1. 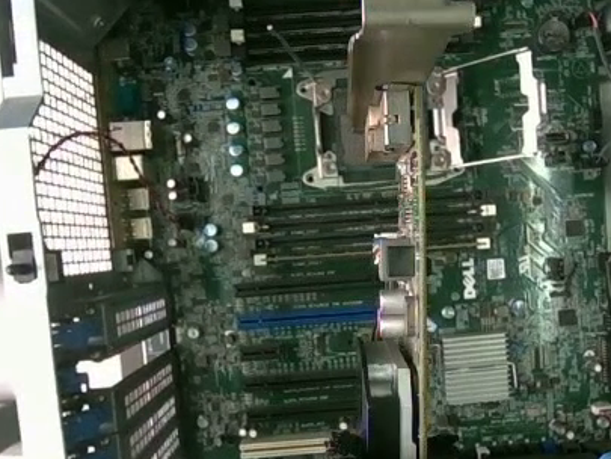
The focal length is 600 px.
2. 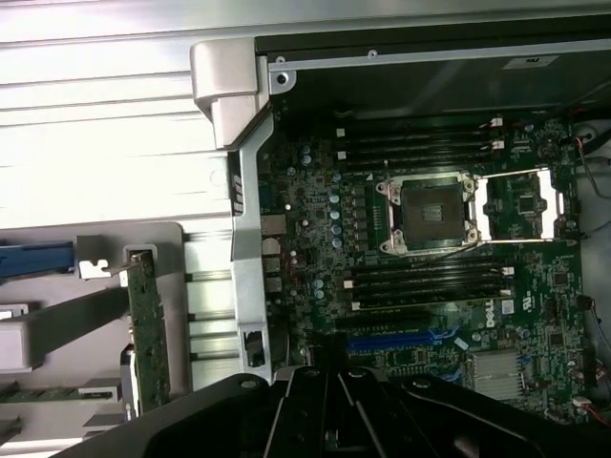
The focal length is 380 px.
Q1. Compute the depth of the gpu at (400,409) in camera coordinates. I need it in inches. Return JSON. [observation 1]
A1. {"result_in": 5.4}

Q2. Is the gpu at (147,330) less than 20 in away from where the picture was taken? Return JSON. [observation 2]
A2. {"result": true}

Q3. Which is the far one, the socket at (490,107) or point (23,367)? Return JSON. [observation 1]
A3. {"result": "socket at (490,107)"}

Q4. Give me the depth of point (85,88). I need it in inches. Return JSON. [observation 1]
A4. {"result_in": 13.5}

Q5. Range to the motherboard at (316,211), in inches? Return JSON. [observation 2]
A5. {"result_in": 13.8}

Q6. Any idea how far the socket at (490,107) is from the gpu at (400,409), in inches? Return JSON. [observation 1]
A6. {"result_in": 11.3}

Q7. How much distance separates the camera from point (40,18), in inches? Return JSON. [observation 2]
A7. {"result_in": 14.2}

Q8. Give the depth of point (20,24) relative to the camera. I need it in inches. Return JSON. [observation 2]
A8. {"result_in": 14.3}

